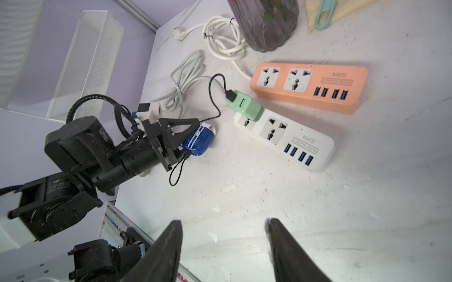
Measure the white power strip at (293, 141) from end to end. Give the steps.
Real size ≈ 16.1 cm
Opposite edges: (235, 114), (330, 159)
Apparent size = √((330 − 235)² + (159 − 114)²) = 105 px
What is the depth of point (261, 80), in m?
0.278
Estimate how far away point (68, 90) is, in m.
0.498
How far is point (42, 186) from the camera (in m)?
0.241
